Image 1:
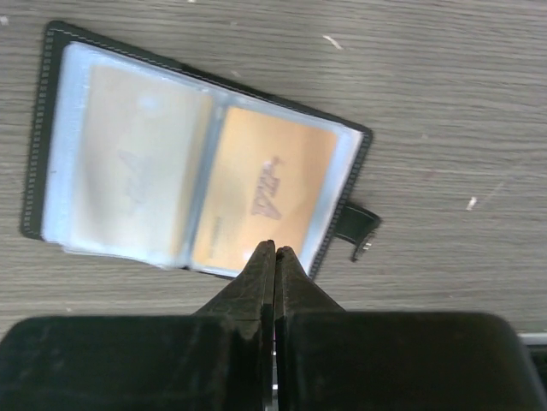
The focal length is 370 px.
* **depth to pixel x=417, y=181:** 0.207 metres
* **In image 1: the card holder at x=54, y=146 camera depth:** 0.176 metres
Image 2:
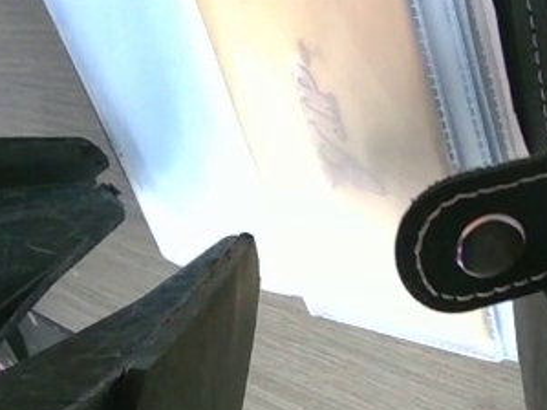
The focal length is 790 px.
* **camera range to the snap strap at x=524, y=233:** 0.099 metres
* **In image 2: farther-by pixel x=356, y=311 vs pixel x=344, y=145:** 0.035 metres
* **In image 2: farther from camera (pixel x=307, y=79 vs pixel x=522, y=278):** Pixel x=307, y=79
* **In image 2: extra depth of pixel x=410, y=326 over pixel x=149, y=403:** 0.090 metres
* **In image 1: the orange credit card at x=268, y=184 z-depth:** 0.192 metres
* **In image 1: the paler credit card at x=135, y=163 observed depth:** 0.186 metres
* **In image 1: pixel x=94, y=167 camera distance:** 0.186 metres
